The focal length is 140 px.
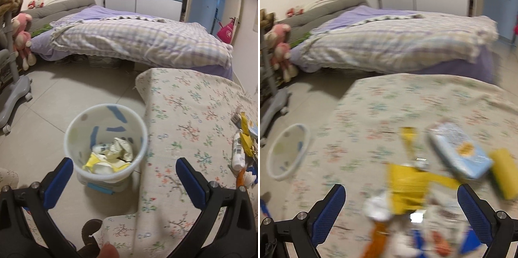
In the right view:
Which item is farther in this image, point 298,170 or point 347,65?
point 347,65

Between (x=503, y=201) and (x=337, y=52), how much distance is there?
2.834 ft

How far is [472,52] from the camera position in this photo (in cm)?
31.5

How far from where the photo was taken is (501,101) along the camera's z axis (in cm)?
28.7

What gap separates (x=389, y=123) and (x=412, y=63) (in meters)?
0.271

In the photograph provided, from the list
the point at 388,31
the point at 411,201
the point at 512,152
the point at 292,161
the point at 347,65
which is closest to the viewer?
the point at 411,201

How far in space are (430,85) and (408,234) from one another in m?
0.332

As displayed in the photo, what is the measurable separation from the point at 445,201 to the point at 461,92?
0.271m

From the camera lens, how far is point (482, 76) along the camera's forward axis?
0.363 metres

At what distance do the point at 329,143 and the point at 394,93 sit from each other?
0.197 metres

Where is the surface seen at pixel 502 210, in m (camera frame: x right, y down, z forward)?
(0.187, 0.130, 0.155)

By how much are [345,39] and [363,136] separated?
61.6 centimetres

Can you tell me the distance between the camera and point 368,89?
392mm

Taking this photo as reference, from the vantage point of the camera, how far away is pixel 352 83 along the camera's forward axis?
103.5 centimetres

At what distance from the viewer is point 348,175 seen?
240mm

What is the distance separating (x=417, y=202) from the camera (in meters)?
0.162

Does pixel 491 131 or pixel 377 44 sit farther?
pixel 377 44

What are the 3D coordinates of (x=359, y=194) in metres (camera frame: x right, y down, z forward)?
(-0.050, 0.105, 0.215)

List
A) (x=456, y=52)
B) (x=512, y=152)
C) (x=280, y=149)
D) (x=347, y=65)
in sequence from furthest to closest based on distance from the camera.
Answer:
(x=347, y=65)
(x=280, y=149)
(x=456, y=52)
(x=512, y=152)

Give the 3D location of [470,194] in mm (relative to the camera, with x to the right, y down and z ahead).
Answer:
(56, 44, 80)

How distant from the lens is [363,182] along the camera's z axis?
228mm

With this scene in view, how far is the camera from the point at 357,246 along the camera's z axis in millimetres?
159

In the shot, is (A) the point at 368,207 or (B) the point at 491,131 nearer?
(A) the point at 368,207
